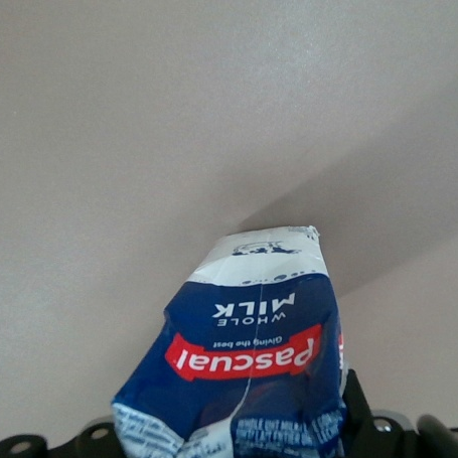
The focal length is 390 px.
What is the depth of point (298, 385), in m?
0.12
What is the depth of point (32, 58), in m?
0.27
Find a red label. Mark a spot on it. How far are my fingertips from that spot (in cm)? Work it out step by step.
Where the fingertips would meet: at (254, 385), depth ≈ 16.4 cm
Red label: at (191, 361), depth ≈ 12.9 cm
Forward = object depth - fingertip depth = 12.9 - 16.4 = -3.5 cm
Right of the fingertips ≈ -1.9 cm
Down from the fingertips ≈ -2.0 cm
Total distance = √(forward² + right² + down²) = √((-3.5)² + (-1.9)² + (-2.0)²) = 4.5 cm
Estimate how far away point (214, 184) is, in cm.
29.4
